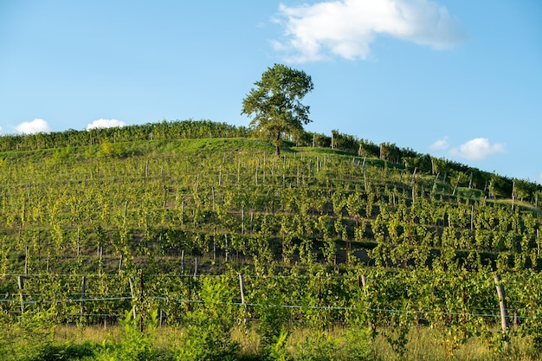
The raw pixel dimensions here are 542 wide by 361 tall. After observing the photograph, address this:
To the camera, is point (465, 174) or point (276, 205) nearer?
point (276, 205)

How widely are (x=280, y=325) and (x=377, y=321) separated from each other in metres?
2.36

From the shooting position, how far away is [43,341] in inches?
362

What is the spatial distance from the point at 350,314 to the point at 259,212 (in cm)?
1690

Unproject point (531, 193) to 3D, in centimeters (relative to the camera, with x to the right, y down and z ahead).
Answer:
(2499, 125, 4647)

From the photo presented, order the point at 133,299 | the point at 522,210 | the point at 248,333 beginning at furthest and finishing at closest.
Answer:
the point at 522,210 → the point at 133,299 → the point at 248,333

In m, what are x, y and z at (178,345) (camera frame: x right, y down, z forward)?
(-1.71, 3.07, 8.99)

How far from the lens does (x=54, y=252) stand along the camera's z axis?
23656 millimetres

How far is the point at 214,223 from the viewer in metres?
25.9

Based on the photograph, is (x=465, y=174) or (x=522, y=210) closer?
(x=522, y=210)

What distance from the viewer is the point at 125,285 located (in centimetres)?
1642

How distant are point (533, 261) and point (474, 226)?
6.19 meters

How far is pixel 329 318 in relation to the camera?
1177cm

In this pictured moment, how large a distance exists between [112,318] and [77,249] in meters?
8.18

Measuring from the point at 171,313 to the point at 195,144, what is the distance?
3527 centimetres

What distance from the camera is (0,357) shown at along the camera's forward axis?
8.48 meters

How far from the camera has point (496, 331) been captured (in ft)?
30.0

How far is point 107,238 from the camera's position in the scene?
2408 cm

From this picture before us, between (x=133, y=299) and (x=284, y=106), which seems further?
(x=284, y=106)

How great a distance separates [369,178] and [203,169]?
1255cm

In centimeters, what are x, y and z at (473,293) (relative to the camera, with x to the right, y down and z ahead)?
(447, 249, 1070)

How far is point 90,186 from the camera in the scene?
35375 mm

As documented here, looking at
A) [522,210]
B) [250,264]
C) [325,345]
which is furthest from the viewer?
[522,210]
